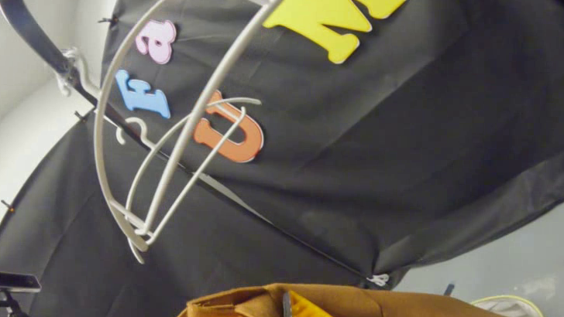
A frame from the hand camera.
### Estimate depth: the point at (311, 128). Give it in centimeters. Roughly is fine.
88 cm

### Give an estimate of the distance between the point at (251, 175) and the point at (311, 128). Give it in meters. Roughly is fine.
0.40 m

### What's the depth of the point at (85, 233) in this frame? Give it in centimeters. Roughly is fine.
99 cm

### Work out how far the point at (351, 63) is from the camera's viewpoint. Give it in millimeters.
682 mm

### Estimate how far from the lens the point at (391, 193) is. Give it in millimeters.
993 mm

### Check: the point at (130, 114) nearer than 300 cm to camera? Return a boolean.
true

